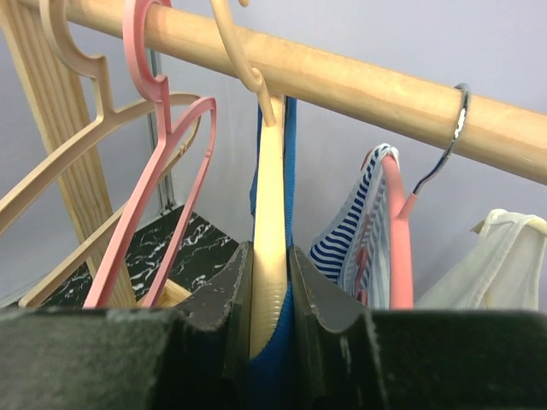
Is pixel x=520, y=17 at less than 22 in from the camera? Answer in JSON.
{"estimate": true}
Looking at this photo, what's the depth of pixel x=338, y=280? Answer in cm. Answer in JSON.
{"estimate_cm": 32.2}
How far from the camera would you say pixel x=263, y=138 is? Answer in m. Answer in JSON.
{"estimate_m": 0.176}
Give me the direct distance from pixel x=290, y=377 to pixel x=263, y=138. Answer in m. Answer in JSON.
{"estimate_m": 0.116}
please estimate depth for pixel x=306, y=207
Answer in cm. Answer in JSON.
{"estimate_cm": 63.5}
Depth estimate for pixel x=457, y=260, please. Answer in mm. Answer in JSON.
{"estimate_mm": 493}
